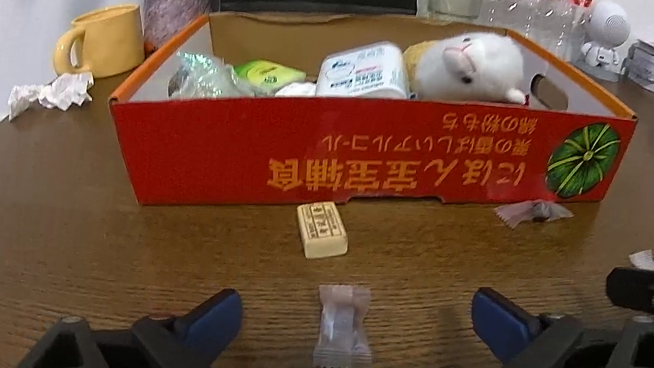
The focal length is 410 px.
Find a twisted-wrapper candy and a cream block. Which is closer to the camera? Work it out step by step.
Twisted-wrapper candy: pixel (534, 210), depth ≈ 24.1 cm
Cream block: pixel (321, 230), depth ≈ 20.8 cm
Comparison: 20.8 < 24.1
Closer to the camera: cream block
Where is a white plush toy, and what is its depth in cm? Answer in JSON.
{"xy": [475, 69], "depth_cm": 24.8}
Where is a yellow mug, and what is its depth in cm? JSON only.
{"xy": [103, 42], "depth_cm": 39.5}
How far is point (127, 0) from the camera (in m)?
0.554
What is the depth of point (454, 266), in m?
0.209
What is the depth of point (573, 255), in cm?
22.1
